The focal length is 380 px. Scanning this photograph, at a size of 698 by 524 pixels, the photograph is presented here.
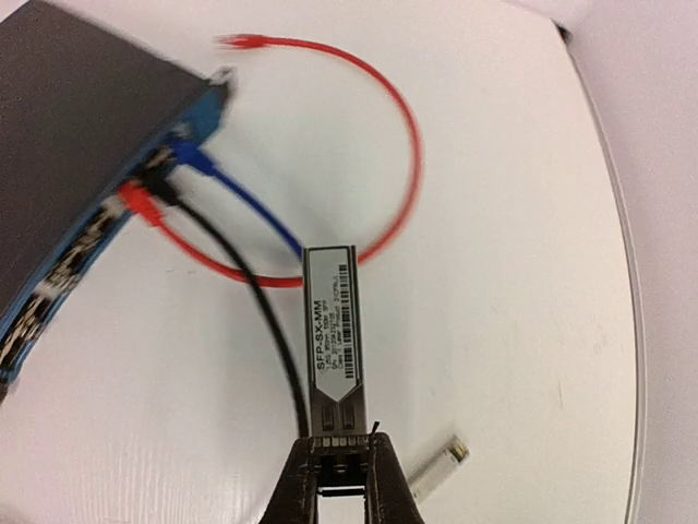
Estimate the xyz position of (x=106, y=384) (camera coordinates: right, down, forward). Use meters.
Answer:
(-0.142, 0.074, 0.189)

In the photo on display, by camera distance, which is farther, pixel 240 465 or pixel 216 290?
pixel 216 290

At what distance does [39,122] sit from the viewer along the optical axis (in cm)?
18.6

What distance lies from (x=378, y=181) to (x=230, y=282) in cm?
12.0

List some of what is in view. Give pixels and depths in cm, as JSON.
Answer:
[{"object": "plug", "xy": [331, 328], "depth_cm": 10.8}]

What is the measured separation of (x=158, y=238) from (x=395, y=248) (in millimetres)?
153

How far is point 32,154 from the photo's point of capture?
0.588ft

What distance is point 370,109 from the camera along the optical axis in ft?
0.898

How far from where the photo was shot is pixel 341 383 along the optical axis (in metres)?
0.102

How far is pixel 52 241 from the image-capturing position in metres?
0.167

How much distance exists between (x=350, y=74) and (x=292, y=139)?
0.083m

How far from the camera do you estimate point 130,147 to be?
18.9 centimetres

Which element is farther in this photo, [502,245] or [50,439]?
[502,245]

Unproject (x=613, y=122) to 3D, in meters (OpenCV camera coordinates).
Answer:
(0.307, -0.158, 0.326)

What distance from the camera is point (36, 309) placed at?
0.574 ft

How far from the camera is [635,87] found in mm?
289

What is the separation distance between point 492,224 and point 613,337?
14.4 centimetres
